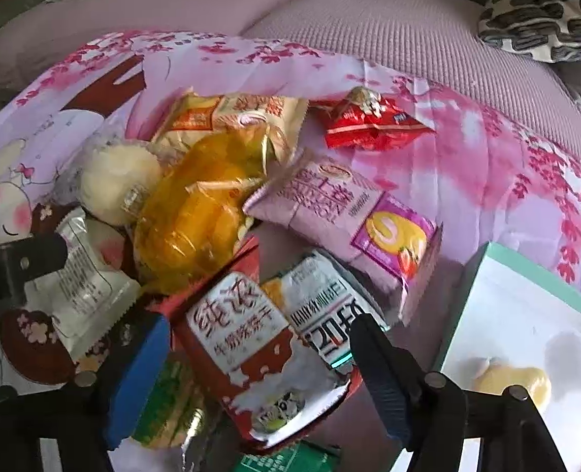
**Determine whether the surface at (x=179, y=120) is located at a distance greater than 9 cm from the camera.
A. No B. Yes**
B

